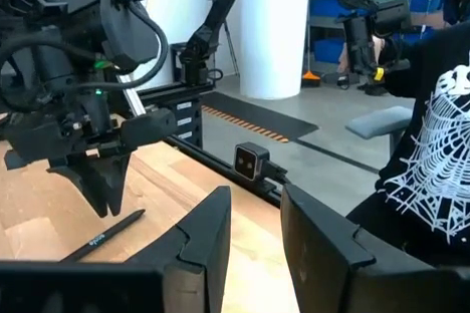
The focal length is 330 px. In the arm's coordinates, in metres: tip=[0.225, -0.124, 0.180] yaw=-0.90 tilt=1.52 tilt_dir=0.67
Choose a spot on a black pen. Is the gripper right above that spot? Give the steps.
Black pen: at (106, 235)
Going straight down, the gripper lands: below the picture
Error right in the picture ≈ -0.152 m
Error up in the picture ≈ 0.207 m
Picture right, in the arm's axes = (cos(yaw), sin(yaw)) = (cos(-0.90), sin(-0.90)) = (0.622, -0.783)
Picture up, in the arm's axes = (-sin(yaw), cos(yaw)) = (0.783, 0.622)
Move = error right × picture right + error up × picture up = -0.152 × (0.622, -0.783) + 0.207 × (0.783, 0.622) = (0.068, 0.248) m
New position = tip + move = (0.225, -0.124) + (0.068, 0.248) = (0.293, 0.124) m
Length of the move = √(0.068² + 0.248²) = 0.257 m
Lined up (within 0.02 m)? 0.257 ≥ 0.02, so no
